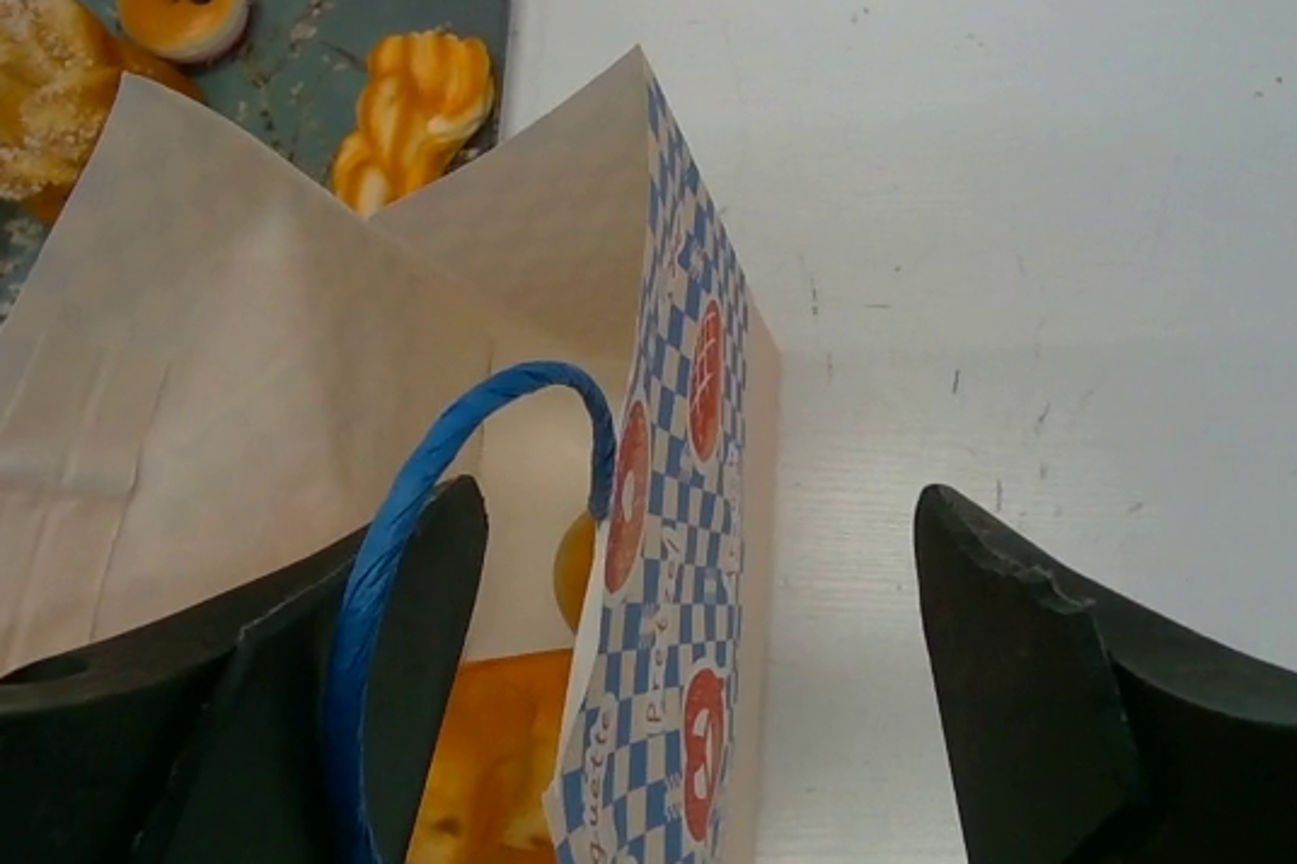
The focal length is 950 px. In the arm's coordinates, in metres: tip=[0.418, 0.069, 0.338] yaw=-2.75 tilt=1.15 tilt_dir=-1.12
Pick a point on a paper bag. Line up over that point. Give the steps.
Paper bag: at (228, 354)
Spot straight below the gripper: (809, 602)
Offset right in the picture ≈ -0.145 m
Offset up in the picture ≈ 0.055 m
Picture right, in the arm's axes = (cos(yaw), sin(yaw)) = (cos(-2.75), sin(-2.75)) = (-0.924, -0.382)
Picture up, in the arm's axes = (-sin(yaw), cos(yaw)) = (0.382, -0.924)
Move = offset right · picture right + offset up · picture up = -0.145 · (-0.924, -0.382) + 0.055 · (0.382, -0.924) = (0.155, 0.005) m
Target = tip + move = (0.418, 0.069) + (0.155, 0.005) = (0.573, 0.074) m
Distance to move = √(0.155² + 0.005²) = 0.155 m
Lined up before the move (within 0.02 m)? 0.155 ≥ 0.02, so no
